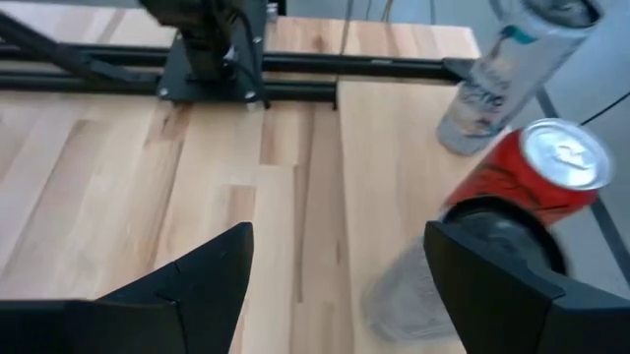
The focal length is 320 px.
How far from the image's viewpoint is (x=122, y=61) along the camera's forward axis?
17.05 inches

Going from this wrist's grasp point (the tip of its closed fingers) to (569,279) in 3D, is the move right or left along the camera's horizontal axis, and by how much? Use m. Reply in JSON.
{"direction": "right", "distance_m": 0.042}

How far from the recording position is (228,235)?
9.3 centimetres

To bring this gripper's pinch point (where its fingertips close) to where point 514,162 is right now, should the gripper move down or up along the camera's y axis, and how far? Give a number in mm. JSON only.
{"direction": "up", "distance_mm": 29}

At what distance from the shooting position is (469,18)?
6.668 ft

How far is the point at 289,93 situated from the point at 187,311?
38.7 centimetres

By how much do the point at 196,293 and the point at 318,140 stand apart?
34.5 centimetres

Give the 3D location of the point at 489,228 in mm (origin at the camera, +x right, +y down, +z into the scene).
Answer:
(76, 21, 138)

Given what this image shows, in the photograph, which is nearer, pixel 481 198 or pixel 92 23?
pixel 481 198

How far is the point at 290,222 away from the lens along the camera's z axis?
344 millimetres

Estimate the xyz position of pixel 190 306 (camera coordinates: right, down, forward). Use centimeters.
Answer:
(-2.5, 2.5, 6.4)

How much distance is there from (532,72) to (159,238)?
0.366m

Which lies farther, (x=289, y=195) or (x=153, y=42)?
(x=153, y=42)

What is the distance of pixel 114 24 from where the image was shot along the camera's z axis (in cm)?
49.0

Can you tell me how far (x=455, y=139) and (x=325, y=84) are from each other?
185 millimetres

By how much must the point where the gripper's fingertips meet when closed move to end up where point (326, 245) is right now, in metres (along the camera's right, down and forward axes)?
(0.002, 0.050, 0.225)

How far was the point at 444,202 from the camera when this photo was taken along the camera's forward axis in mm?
310

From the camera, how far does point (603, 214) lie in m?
1.333

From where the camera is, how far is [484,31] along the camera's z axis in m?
1.962

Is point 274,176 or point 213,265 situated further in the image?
point 274,176

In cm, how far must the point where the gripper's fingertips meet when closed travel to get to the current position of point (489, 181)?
16.4

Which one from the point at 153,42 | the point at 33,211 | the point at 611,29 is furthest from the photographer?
the point at 611,29

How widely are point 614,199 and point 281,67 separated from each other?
1.654m

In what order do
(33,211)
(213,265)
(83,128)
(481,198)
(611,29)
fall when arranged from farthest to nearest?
(611,29)
(83,128)
(33,211)
(481,198)
(213,265)

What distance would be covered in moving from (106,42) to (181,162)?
0.255 meters

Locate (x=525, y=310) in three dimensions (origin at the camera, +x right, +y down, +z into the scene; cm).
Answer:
(4.2, 2.6, 6.3)

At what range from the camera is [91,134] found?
0.388 m
